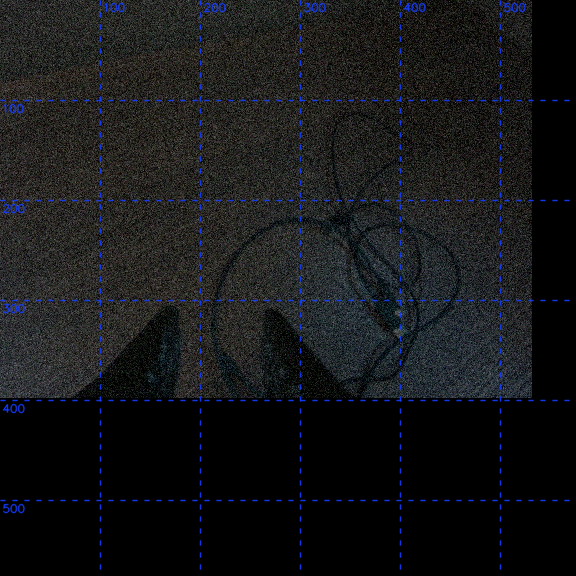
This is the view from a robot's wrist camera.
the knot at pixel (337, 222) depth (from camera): 426 millimeters
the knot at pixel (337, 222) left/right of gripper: right
